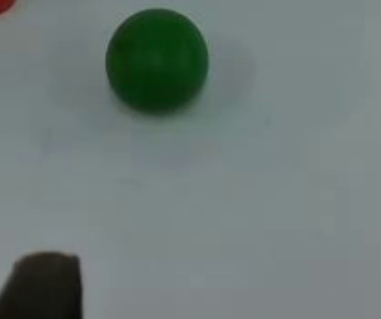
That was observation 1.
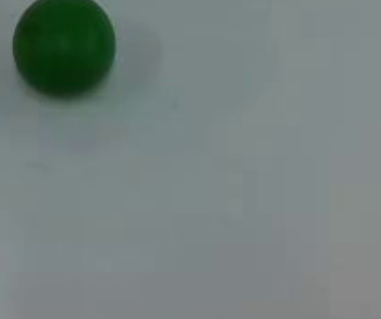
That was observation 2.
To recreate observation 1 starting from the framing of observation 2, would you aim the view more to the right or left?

Left.

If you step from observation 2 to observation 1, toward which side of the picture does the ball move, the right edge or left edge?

Right edge.

